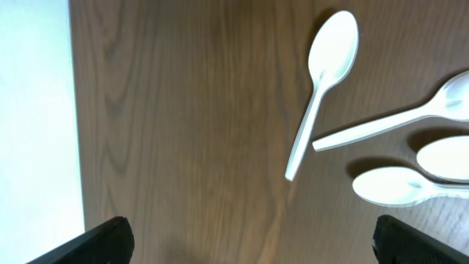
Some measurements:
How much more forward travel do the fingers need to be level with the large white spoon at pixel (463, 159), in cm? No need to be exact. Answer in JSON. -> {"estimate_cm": 12}
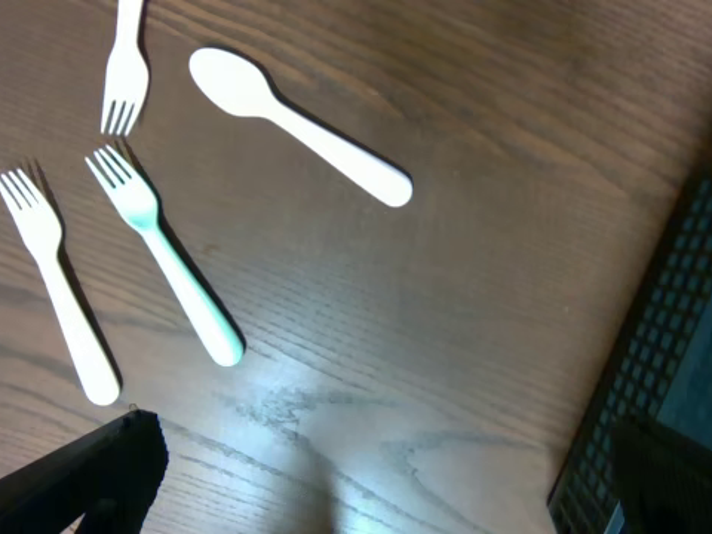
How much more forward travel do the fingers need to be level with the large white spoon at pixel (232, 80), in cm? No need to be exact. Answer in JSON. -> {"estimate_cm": 26}
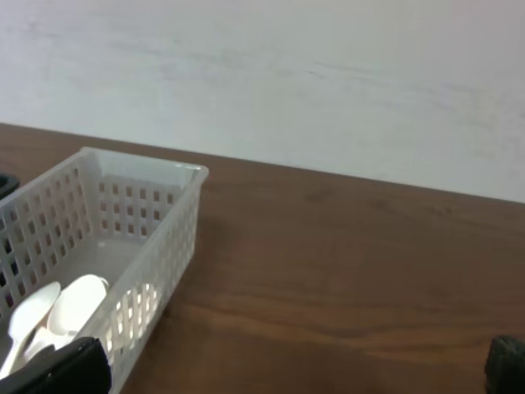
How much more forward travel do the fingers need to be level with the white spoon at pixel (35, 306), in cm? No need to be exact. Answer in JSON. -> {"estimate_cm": 17}
